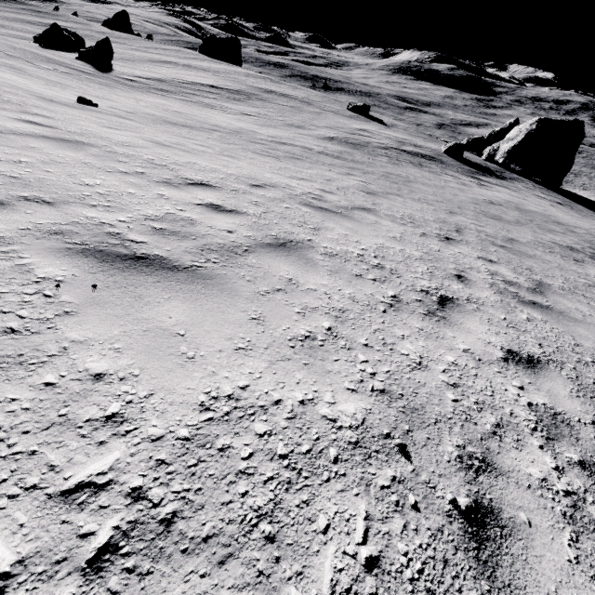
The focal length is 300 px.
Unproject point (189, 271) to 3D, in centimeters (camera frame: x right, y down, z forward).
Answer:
(-95, -23, 260)

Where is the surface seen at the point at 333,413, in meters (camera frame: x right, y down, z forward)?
(0.21, 0.69, 1.78)

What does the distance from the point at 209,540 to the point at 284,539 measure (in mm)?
287

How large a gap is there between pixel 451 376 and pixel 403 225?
5209 millimetres

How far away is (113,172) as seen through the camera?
13.6ft

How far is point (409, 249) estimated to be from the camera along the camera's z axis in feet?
17.8

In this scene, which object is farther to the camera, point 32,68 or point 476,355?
point 32,68

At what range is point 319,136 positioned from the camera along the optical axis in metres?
20.1

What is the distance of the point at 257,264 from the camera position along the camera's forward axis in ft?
10.3

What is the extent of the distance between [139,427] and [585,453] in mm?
3126

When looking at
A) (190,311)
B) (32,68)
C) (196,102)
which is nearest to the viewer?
(190,311)

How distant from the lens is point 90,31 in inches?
3019

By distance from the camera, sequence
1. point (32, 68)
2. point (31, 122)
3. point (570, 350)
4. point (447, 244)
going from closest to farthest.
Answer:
point (570, 350)
point (31, 122)
point (447, 244)
point (32, 68)

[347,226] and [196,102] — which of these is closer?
[347,226]

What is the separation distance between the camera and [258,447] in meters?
1.44

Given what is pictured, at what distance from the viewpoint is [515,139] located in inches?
1259

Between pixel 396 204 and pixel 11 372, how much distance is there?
365 inches

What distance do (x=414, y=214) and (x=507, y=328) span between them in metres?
5.60

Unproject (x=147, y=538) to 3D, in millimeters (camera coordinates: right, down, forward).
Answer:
(-517, 830, 1023)

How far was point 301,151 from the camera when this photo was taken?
540 inches

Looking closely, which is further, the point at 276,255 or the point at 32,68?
the point at 32,68

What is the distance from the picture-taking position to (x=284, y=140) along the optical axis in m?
15.2

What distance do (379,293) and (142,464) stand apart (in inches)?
113
